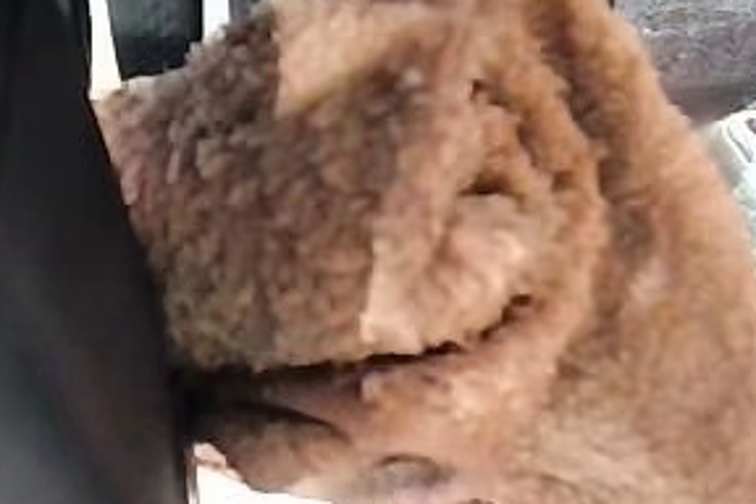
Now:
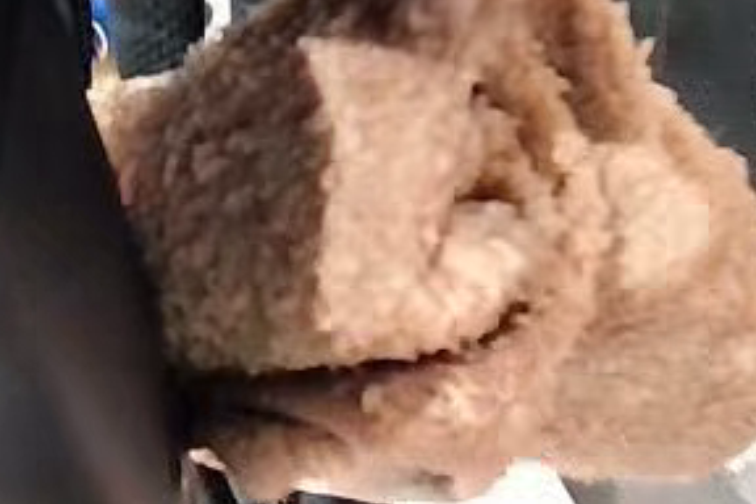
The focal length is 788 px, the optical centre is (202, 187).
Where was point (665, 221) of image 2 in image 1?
moved
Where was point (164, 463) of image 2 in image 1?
on the gripper
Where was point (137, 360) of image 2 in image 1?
on the gripper
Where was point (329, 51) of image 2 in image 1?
moved
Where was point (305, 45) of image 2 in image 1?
moved
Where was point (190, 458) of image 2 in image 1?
on the gripper
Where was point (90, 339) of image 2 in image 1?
on the gripper
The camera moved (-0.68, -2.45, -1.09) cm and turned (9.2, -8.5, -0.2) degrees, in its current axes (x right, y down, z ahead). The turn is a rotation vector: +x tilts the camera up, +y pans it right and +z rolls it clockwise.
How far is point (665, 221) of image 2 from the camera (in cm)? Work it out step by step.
Match in image 1: it moved, so can't triangulate
Estimated depth ≈ 8.7 cm
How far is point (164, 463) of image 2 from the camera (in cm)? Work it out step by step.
Match in image 1: it moves with the camera, so can't triangulate
Estimated depth ≈ 8.4 cm
